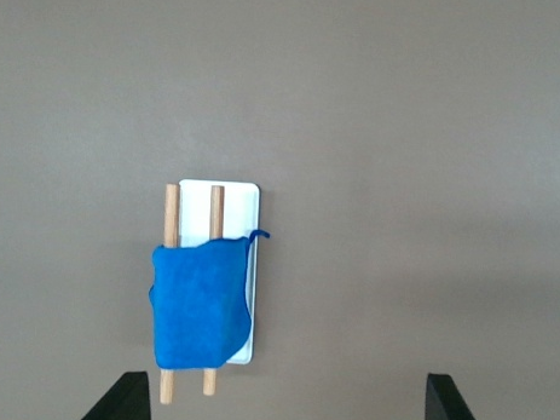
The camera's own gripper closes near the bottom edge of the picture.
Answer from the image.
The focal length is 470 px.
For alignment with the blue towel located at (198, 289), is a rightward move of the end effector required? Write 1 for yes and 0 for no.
0

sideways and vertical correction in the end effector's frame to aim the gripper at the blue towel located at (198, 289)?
left 11.8 centimetres; down 3.7 centimetres

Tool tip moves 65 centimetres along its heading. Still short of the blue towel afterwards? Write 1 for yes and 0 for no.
0

